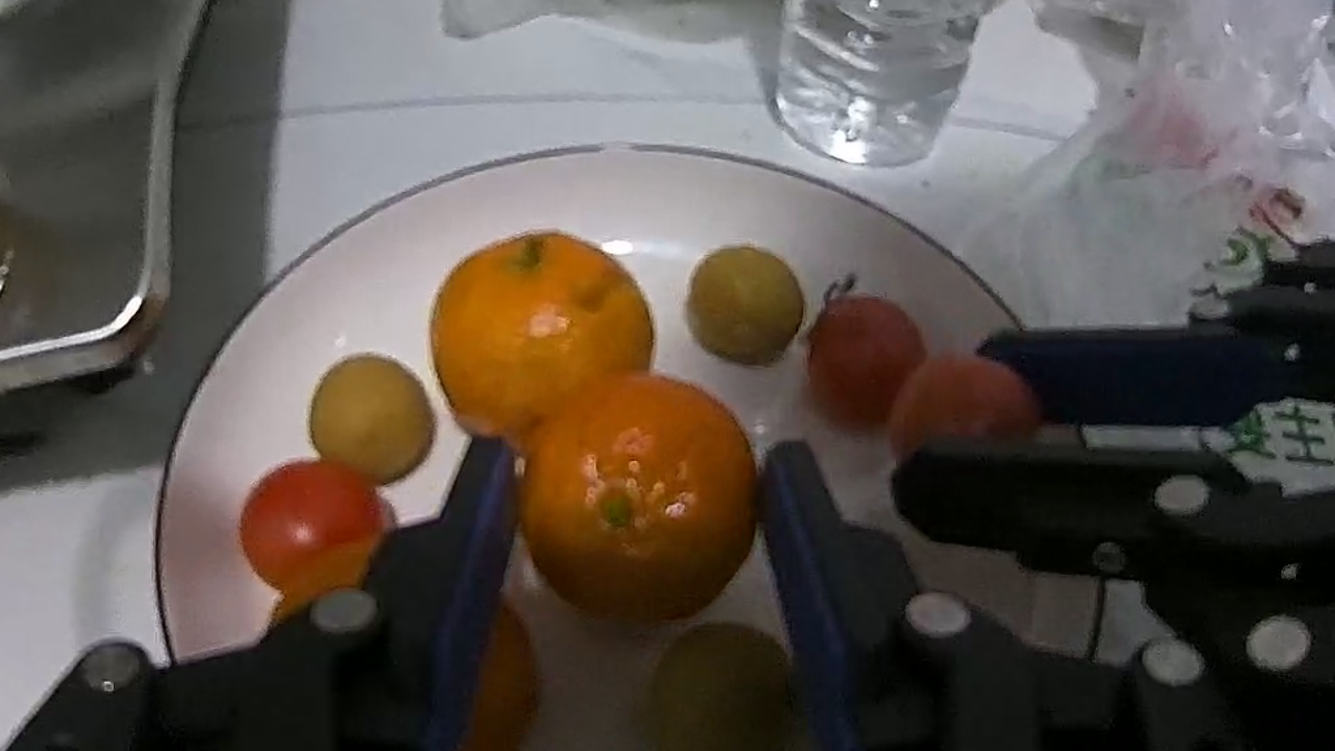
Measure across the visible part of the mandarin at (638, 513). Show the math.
Real size ≈ 4.0 cm
Edge pixels: (636, 626), (641, 371)
Apparent size = √((641 − 636)² + (626 − 371)²) = 255 px
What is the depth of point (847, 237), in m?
0.186
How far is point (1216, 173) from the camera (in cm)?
21.0
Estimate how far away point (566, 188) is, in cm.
19.6
